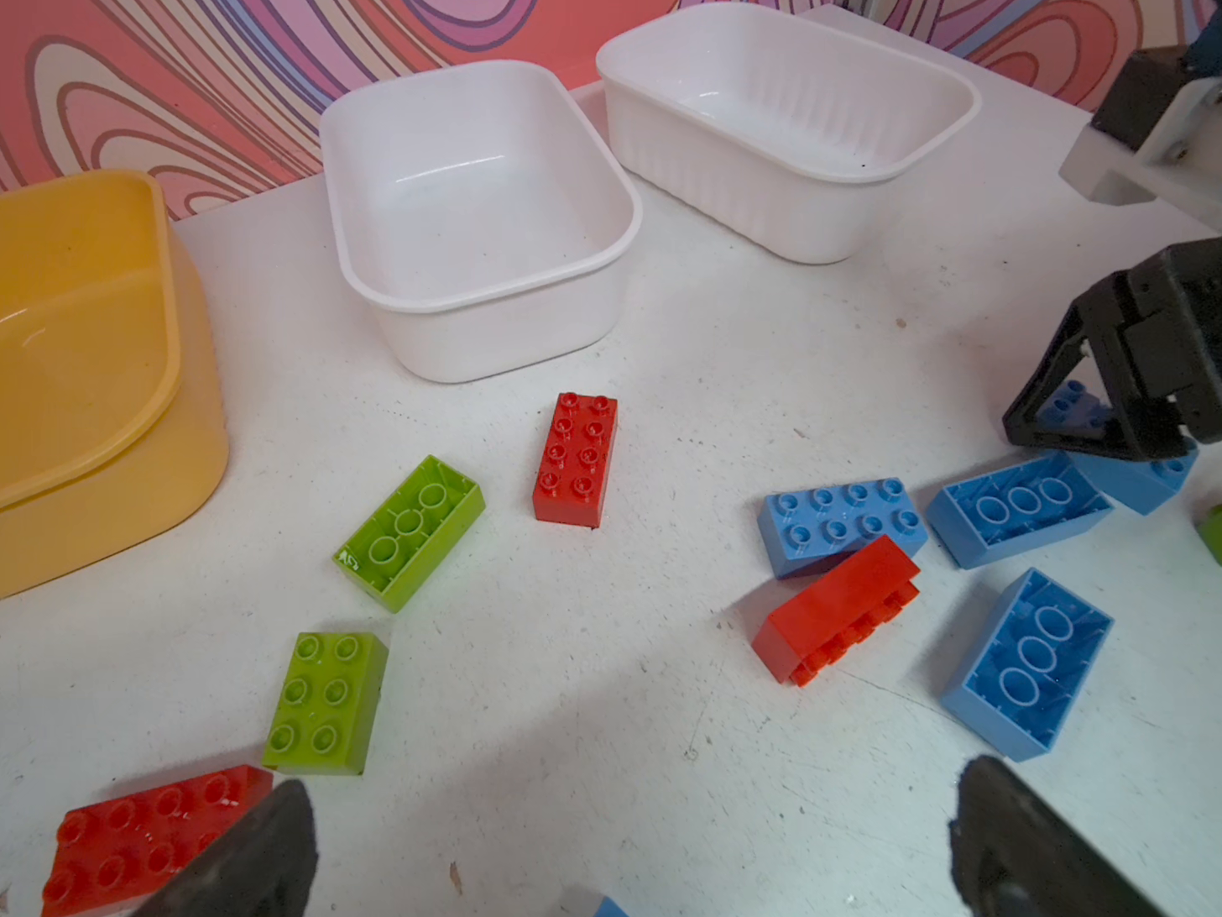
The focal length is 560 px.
The green lego @ (x=394, y=550) has a width of thirty-seven millimetres.
A string stretched from the green brick @ (x=339, y=665) to the blue brick @ (x=1010, y=694) would measure two hundred sixty-four millimetres.
Between the yellow tub @ (x=3, y=410) and the blue brick @ (x=1010, y=694), the object deeper in the scene is the yellow tub.
Relative to the camera, the green brick @ (x=339, y=665) sits at a depth of two hundred twenty-six millimetres.
The green brick @ (x=339, y=665) is roughly thirty-six millimetres across.
